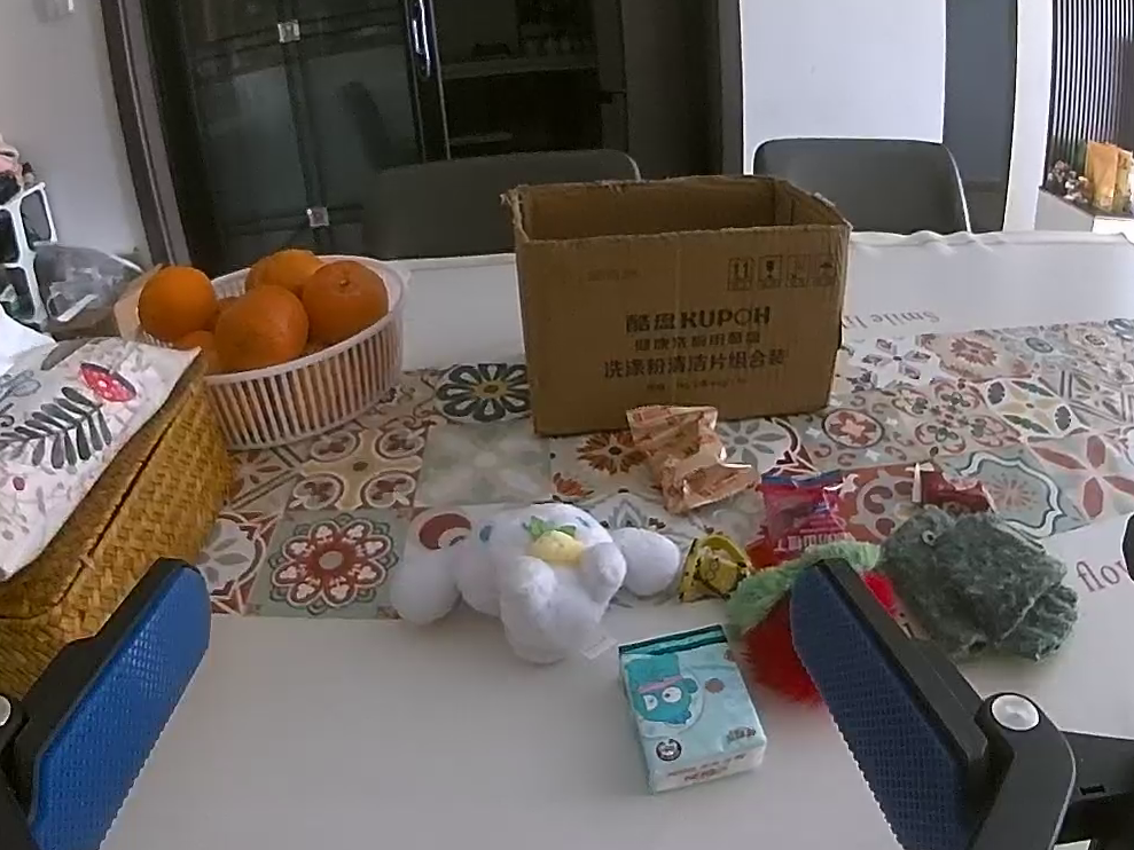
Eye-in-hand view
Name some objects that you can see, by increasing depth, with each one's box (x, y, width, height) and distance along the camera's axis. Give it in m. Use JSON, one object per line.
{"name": "light blue tissue pack", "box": [619, 627, 147, 167], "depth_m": 0.265}
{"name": "red green plush toy", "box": [727, 540, 171, 163], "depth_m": 0.289}
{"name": "gray plush toy", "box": [879, 506, 199, 154], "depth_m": 0.298}
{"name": "white plush toy", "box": [389, 503, 294, 160], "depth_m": 0.311}
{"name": "gold wrapped candy", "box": [680, 533, 72, 70], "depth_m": 0.357}
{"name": "pink snack packet", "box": [761, 475, 87, 87], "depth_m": 0.377}
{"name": "brown snack packet", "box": [626, 406, 133, 108], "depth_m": 0.441}
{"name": "cardboard box", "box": [507, 176, 343, 259], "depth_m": 0.451}
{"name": "orange fruit", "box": [214, 284, 96, 88], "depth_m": 0.486}
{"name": "white plastic basket", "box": [205, 254, 201, 196], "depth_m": 0.516}
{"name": "orange fruit", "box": [299, 260, 90, 85], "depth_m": 0.525}
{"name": "orange fruit", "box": [247, 247, 75, 47], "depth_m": 0.565}
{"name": "orange fruit", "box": [138, 265, 80, 80], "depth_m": 0.574}

